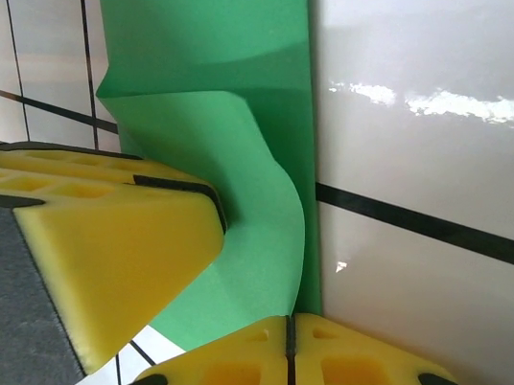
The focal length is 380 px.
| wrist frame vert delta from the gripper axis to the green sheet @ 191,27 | up by 6.8 cm |
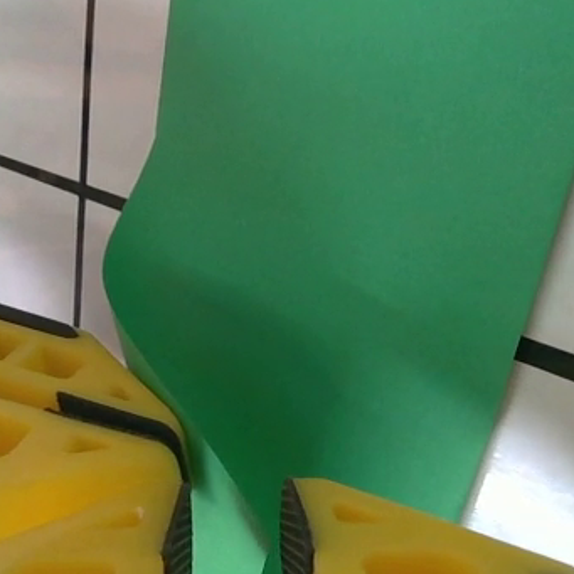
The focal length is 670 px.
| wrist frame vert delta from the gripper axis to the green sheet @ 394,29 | up by 5.9 cm |
